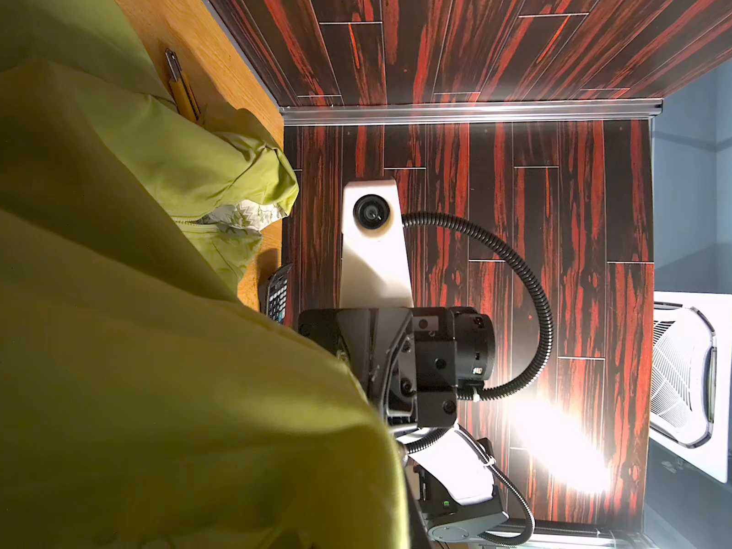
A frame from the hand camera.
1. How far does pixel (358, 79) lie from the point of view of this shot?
Looks like 697 millimeters.
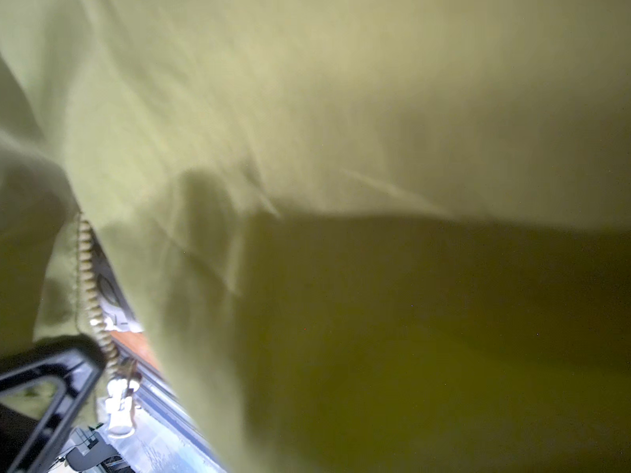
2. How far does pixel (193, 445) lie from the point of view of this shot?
Looks like 255 millimeters.
